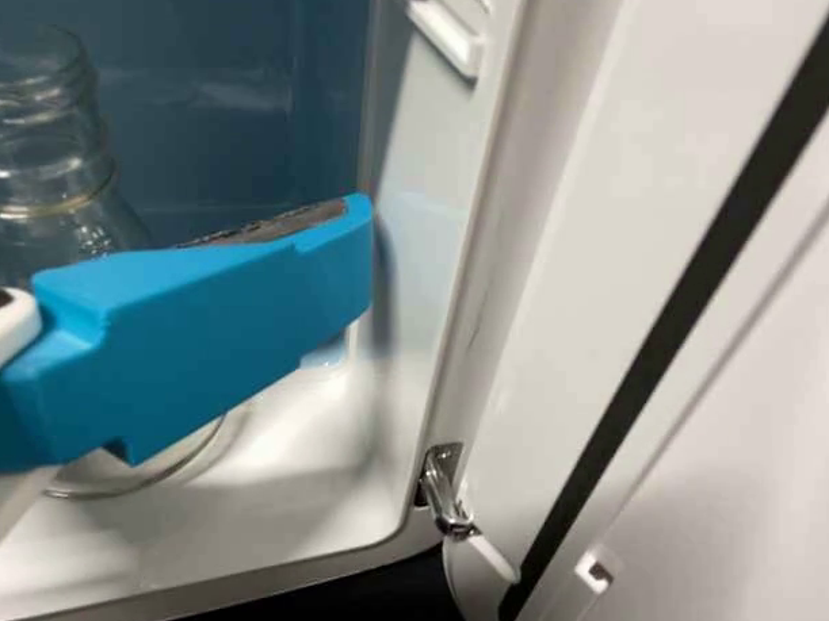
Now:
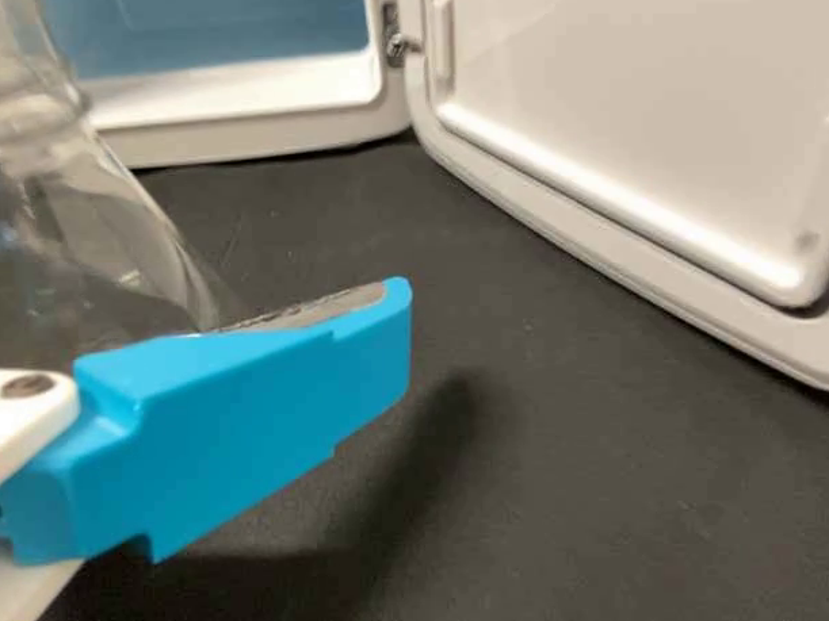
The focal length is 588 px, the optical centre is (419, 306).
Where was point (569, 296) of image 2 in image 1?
out of view
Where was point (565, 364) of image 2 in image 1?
out of view
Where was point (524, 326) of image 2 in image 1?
out of view
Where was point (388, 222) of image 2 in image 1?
out of view
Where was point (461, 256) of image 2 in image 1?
out of view
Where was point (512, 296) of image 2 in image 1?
out of view
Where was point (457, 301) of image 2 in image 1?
out of view
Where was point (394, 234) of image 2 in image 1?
out of view
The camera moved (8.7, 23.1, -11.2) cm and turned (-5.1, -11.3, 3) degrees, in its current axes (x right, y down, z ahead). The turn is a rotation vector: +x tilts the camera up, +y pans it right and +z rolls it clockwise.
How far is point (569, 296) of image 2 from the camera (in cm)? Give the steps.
Match in image 1: out of view, so can't triangulate
Depth by eye: about 16.7 cm
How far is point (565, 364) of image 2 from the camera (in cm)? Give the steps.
Match in image 1: out of view, so can't triangulate
Depth by eye: about 15.1 cm
